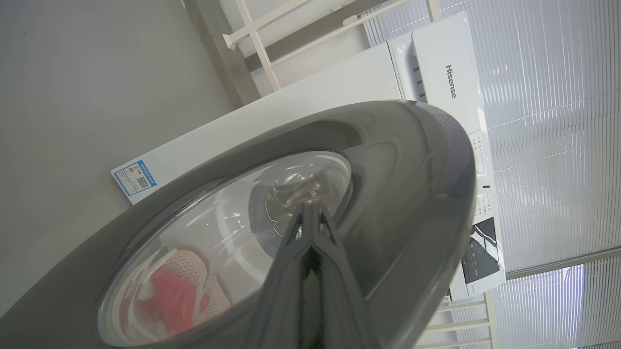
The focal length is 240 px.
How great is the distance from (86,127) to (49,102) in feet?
0.28

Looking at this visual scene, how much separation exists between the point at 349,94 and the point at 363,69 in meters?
0.05

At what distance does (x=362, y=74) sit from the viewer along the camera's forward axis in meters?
0.39

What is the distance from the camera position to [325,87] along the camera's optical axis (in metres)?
0.40

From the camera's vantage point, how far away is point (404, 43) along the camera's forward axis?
372 mm

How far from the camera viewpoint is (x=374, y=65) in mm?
385

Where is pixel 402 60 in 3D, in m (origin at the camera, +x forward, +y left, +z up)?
(0.381, -0.151, 0.179)

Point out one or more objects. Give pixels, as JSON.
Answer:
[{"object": "washing machine door", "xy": [413, 160]}]

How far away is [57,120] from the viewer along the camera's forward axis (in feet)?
1.65

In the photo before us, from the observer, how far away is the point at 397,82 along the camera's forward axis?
393 mm

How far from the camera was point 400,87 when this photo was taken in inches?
15.58

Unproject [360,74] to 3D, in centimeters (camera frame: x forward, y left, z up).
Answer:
(39.1, -8.3, 15.9)

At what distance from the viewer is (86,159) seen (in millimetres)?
543
